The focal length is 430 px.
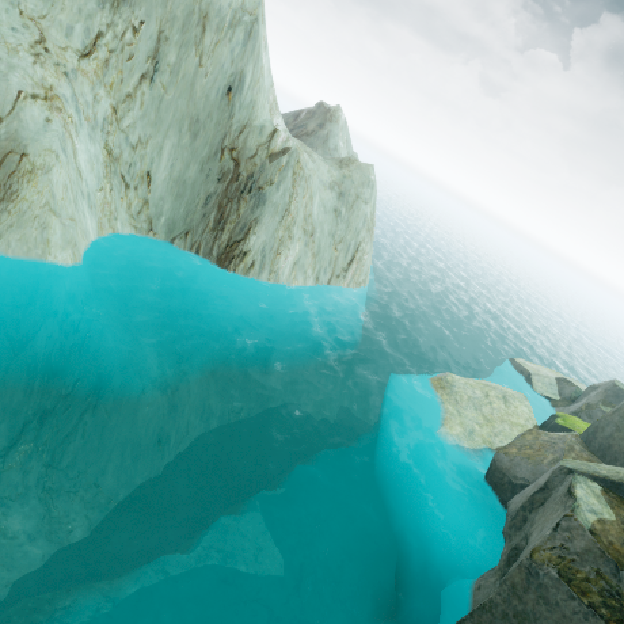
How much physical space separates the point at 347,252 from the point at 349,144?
16284 millimetres

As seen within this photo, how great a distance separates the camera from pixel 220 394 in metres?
21.8

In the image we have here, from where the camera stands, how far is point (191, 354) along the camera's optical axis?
19.9m

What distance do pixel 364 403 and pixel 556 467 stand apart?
22.0 m

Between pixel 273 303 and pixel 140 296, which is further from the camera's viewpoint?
pixel 273 303

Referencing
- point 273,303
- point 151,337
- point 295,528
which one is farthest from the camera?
point 273,303

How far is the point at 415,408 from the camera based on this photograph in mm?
19137

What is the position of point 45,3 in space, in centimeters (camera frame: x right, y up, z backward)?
(-903, 1043, -1579)

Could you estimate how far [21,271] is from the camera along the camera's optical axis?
1444 cm

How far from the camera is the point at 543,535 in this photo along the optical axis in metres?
9.24

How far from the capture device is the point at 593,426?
17.5m

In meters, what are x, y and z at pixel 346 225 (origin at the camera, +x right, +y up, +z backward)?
(2.07, 4.94, -25.61)

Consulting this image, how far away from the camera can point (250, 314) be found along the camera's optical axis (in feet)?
72.2

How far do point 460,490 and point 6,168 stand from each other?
18.3 meters

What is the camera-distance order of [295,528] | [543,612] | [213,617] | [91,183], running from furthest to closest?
1. [91,183]
2. [295,528]
3. [213,617]
4. [543,612]

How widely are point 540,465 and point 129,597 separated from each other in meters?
13.4

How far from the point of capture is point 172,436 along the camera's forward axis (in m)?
19.5

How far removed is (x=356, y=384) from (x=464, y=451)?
50.9ft

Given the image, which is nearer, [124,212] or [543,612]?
[543,612]

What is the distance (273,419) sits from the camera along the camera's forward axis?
23655 millimetres

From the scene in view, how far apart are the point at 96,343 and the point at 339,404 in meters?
17.8

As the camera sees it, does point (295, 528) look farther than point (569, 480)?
Yes

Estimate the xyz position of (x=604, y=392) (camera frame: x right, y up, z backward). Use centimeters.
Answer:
(1739, -484, -2492)
